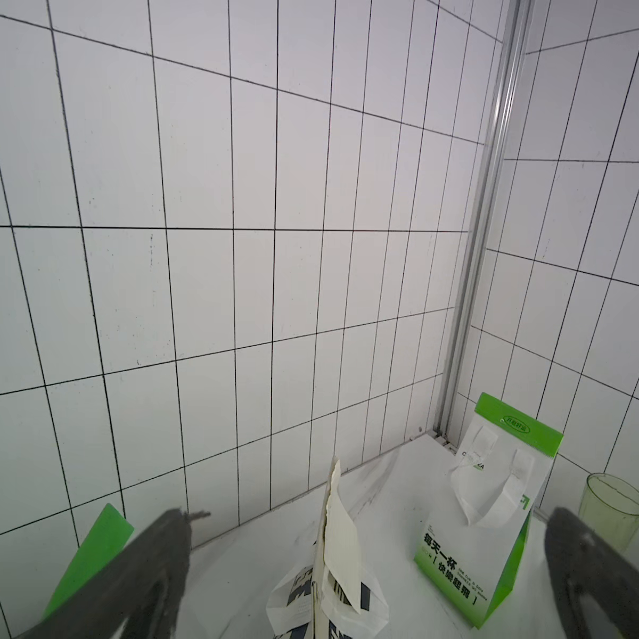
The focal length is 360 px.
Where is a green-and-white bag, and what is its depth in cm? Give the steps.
Position in the image: (476, 526)
Opposite edges: (452, 601), (519, 411)
Apparent size = √((519 - 452)² + (601 - 411)²) = 201 px
True size ≈ 26.6 cm
Depth = focal length · true size / apparent size = 360 · 26.6 / 201 = 47.6 cm
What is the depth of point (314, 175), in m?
0.513
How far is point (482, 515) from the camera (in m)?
0.493
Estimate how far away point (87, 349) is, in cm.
40.7
